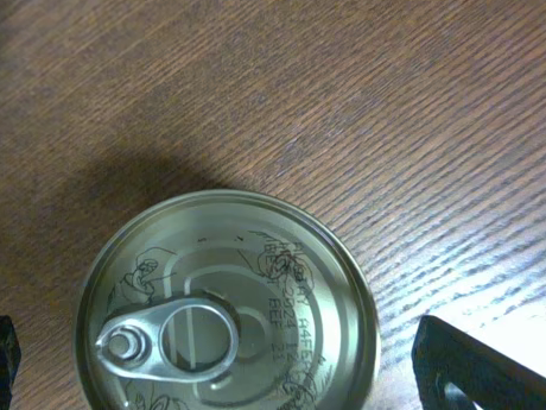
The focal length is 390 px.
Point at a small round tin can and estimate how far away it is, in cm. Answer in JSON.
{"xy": [227, 314], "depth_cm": 9.7}
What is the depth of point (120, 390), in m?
0.098
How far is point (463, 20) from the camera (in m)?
0.129
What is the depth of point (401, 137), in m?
0.129
